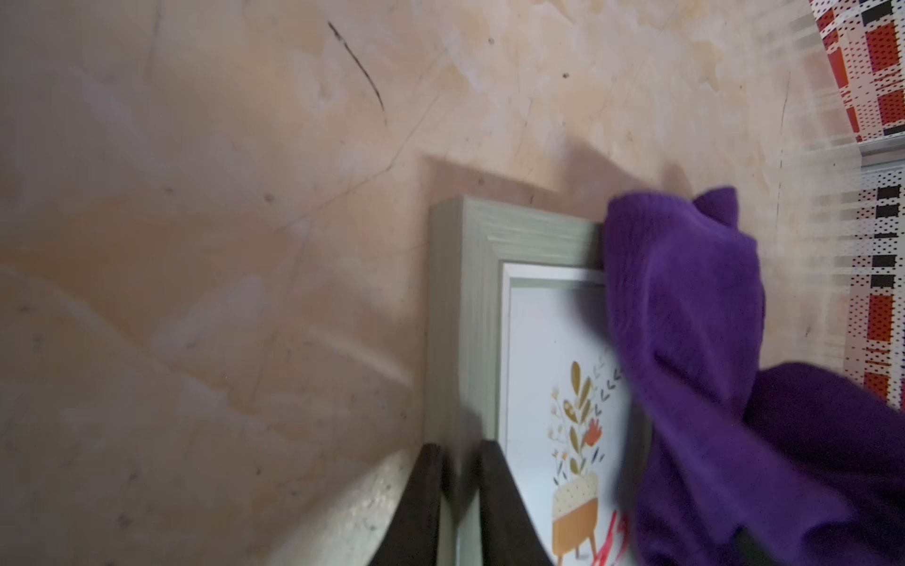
**Question:** Looking at the image, how far left or right of the fingertips is the deep purple fleecy cloth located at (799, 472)?
**Answer:** Just about 11.0 cm to the right.

